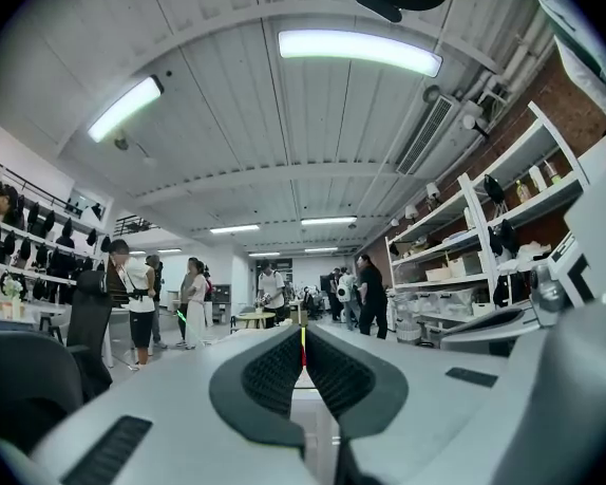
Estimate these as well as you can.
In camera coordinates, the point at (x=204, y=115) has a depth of 137cm.
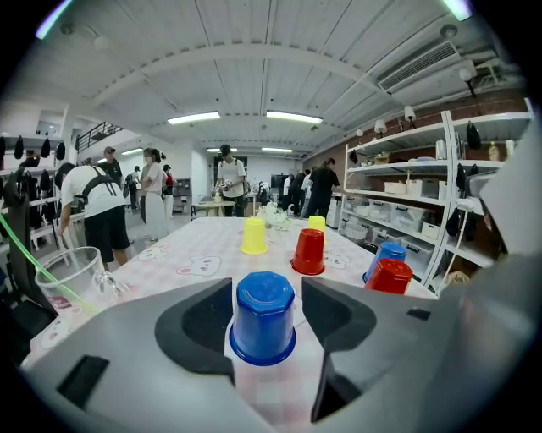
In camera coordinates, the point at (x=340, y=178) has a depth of 354cm.
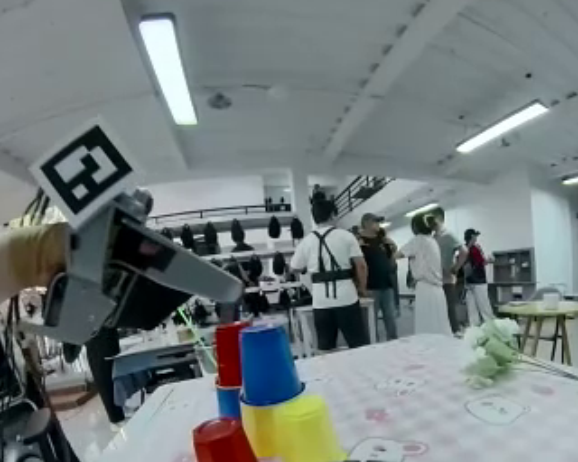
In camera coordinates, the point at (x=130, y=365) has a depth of 186cm.
